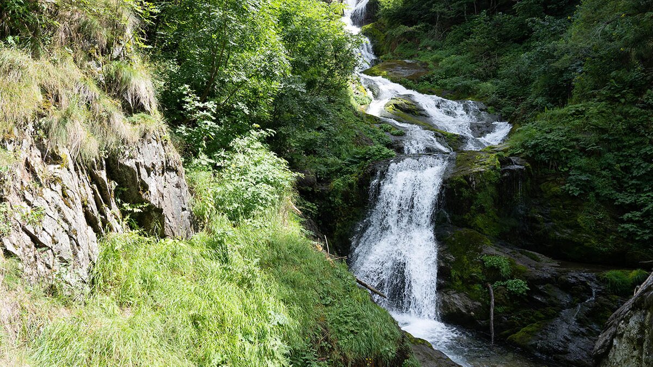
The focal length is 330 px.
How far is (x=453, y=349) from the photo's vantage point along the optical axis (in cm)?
643

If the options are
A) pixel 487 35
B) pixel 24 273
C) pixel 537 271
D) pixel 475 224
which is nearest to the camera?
pixel 24 273

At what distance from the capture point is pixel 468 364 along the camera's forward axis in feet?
19.5

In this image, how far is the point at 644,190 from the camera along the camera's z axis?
24.9ft

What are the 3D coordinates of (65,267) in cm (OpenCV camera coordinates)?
(-259, 83, 327)

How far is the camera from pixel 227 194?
5.81m

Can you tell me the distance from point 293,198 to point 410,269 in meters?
3.41

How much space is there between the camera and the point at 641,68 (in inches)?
356

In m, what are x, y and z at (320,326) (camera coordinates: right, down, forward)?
(-0.09, 1.97, 4.56)

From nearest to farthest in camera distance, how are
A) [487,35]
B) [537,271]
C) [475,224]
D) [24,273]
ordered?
[24,273], [537,271], [475,224], [487,35]

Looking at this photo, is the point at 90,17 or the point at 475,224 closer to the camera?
the point at 90,17

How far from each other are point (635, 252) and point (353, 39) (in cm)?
975

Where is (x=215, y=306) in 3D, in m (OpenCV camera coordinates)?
(-1.28, 1.43, 3.82)

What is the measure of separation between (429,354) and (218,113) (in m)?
6.22

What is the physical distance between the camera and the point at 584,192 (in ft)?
26.7

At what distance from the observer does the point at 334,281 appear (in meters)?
5.65

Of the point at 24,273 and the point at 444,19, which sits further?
the point at 444,19

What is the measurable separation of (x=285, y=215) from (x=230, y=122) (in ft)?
7.64

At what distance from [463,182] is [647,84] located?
5.56 metres

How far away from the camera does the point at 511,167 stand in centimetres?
885

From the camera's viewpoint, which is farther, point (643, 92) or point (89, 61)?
point (643, 92)

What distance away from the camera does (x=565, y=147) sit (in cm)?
877

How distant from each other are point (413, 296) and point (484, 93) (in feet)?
41.6
